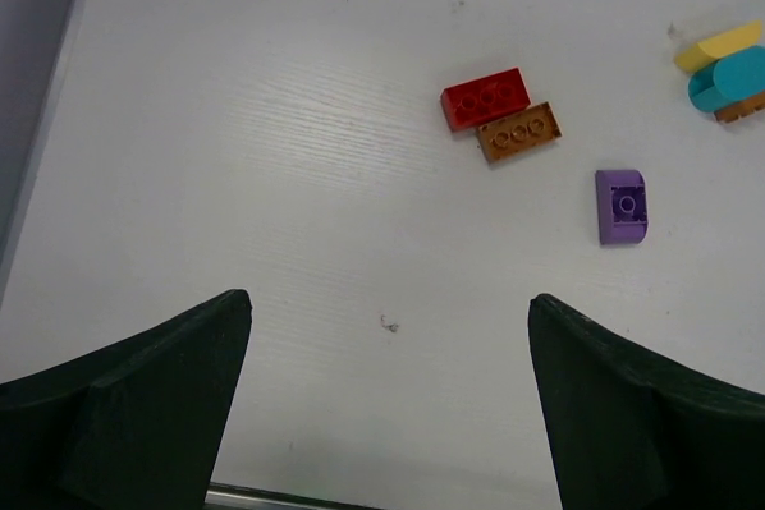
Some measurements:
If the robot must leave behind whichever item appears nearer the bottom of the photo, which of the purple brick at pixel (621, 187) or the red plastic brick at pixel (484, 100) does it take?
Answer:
the red plastic brick
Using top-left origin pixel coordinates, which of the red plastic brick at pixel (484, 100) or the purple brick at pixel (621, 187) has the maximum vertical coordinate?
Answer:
the purple brick
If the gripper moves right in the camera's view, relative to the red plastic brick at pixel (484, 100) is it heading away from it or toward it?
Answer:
toward it
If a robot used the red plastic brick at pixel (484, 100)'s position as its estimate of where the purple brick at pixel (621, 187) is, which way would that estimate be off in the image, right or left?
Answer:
left
